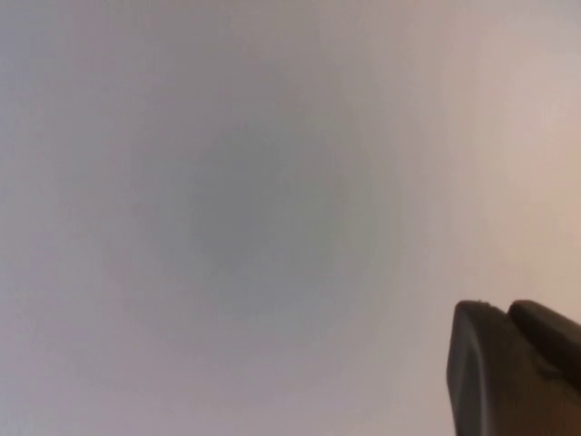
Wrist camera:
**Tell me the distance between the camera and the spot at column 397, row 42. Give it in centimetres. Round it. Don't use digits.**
thirty-three centimetres

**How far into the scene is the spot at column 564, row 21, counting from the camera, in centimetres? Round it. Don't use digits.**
thirty-three centimetres

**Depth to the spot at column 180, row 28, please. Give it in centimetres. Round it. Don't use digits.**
thirty-two centimetres

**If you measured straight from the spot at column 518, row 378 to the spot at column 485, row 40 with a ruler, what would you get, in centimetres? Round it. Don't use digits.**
thirty centimetres

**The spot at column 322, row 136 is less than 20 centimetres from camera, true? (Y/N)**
N

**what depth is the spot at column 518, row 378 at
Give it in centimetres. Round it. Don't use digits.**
eight centimetres

